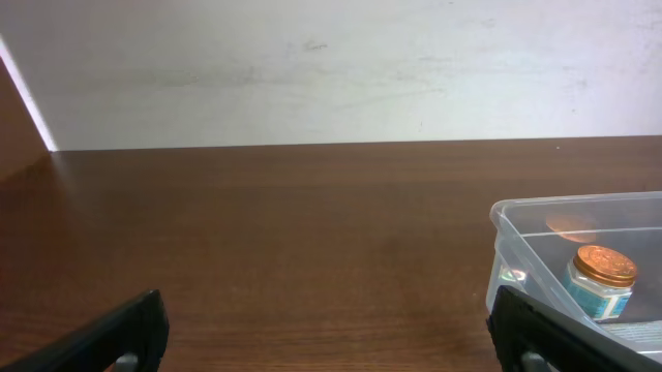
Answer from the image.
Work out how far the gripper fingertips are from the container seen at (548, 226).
I'd put it at 247 mm.
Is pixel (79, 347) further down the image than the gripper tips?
Yes.
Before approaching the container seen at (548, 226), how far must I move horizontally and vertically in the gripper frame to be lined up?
The gripper should go 175 mm to the right and 75 mm down.
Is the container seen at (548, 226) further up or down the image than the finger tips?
In the image, the container seen at (548, 226) appears further up.
